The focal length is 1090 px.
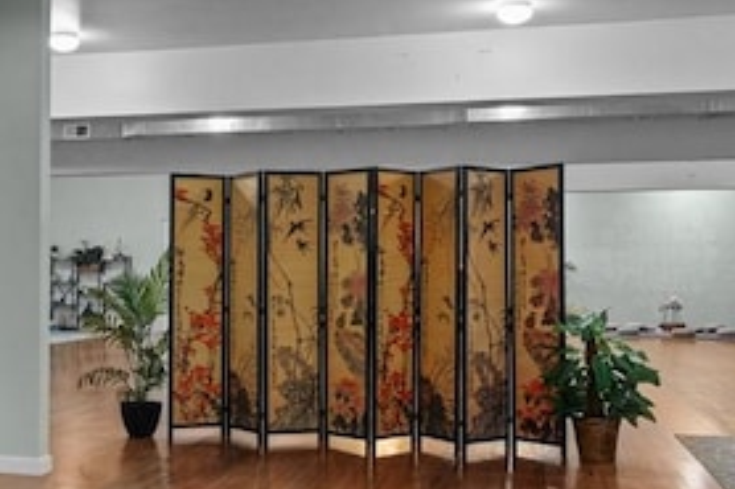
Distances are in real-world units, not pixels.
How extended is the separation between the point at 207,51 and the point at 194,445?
11.9 feet

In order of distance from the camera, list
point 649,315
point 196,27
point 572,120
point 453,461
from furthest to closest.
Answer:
point 649,315, point 572,120, point 196,27, point 453,461

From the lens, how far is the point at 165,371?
771 cm

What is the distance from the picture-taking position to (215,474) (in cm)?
606

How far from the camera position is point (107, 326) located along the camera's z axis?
737cm

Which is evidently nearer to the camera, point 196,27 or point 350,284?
point 350,284

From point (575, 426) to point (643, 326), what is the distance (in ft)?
43.3

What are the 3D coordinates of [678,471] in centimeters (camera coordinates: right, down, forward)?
(173, 130, 646)

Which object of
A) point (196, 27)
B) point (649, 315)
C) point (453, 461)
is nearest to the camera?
point (453, 461)

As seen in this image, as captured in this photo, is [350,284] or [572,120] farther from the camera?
[572,120]

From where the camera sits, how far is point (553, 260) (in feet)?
22.4

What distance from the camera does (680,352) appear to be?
15646mm

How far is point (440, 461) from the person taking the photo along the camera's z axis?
6.64 m

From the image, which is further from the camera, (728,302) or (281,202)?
(728,302)

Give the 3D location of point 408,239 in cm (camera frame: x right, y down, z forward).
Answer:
(25, -3, 713)

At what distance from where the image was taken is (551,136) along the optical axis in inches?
438

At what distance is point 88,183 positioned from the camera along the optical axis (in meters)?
18.6

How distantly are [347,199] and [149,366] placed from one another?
1.91m

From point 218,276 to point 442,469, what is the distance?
1.99m

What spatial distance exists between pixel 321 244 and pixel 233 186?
725 mm

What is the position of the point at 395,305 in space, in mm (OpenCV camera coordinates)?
(165, 389, 7023)

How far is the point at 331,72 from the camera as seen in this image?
352 inches

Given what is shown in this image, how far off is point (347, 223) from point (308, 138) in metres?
4.53
